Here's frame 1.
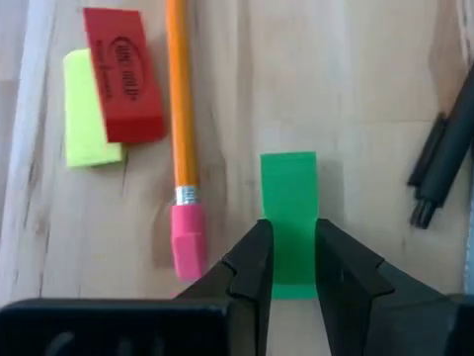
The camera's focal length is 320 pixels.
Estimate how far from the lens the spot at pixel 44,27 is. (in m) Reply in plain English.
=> 0.142 metres from the camera.
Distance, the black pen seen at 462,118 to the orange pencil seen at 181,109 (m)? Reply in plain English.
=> About 0.101 metres, straight-line.
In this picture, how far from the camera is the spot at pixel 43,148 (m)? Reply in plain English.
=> That's 0.132 metres.
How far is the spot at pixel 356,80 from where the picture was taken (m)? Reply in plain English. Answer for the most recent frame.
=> Depth: 0.120 metres.
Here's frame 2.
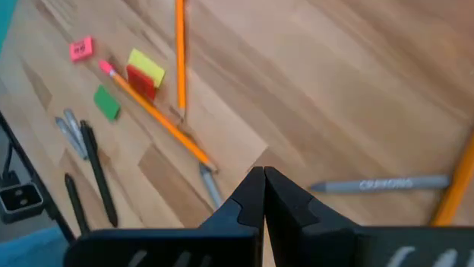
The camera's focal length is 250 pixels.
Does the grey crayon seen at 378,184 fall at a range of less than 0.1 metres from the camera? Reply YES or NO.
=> NO
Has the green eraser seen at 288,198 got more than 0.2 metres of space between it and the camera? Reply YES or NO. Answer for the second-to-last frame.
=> NO
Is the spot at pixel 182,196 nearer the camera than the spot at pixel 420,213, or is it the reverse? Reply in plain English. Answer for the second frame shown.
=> the spot at pixel 420,213
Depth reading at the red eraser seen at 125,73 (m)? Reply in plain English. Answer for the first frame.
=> Estimated at 0.119 metres.
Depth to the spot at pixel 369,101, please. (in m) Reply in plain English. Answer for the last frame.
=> It's about 0.171 metres away.
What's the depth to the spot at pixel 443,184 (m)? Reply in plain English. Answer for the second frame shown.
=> Maybe 0.153 metres.
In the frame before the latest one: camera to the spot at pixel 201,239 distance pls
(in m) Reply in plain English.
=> 0.110 metres or so.
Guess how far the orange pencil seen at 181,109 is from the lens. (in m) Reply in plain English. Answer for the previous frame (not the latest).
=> Estimated at 0.120 metres.
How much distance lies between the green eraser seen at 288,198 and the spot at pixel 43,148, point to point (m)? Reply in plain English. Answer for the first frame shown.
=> Straight line: 0.099 metres.
